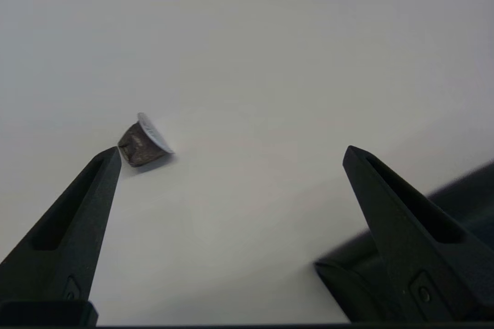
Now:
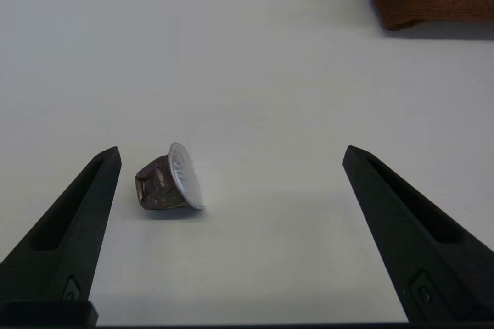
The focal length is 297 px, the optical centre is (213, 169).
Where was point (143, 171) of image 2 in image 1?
[122, 140]
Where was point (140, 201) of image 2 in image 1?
[128, 161]
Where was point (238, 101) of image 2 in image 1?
[172, 70]
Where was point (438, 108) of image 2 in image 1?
[313, 39]
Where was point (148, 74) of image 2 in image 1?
[93, 66]
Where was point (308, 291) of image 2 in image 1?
[259, 185]
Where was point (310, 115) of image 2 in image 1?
[228, 67]
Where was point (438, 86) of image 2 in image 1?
[310, 23]
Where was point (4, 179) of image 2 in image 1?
[7, 183]
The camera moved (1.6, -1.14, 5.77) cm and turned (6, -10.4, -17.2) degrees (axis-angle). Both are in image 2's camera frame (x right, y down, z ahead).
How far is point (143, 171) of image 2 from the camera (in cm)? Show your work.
In image 1: (122, 140)
Lens distortion: small
Without the rotation = (122, 140) rotated by (-6, 10.4, 17.2) degrees = (186, 155)
Shift in x = 186 - 143 = 43 px
Pixels from centre = 186 - 213 = -27 px
Depth = (focal length × move right - pixels from centre × move ahead) / shift = (297 × 1.6 - (-27) × 5.77) / 43 = (475.2 - (-155.79)) / 43 = 630.99 / 43 = 14.7 cm
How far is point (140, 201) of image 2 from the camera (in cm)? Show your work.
In image 1: (128, 161)
Lens distortion: small
Without the rotation = (128, 161) rotated by (-6, 10.4, 17.2) degrees = (185, 175)
Shift in x = 185 - 140 = 45 px
Pixels from centre = 185 - 213 = -28 px
Depth = (focal length × move right - pixels from centre × move ahead) / shift = (297 × 1.6 - (-28) × 5.77) / 45 = (475.2 - (-161.56)) / 45 = 636.76 / 45 = 14.2 cm
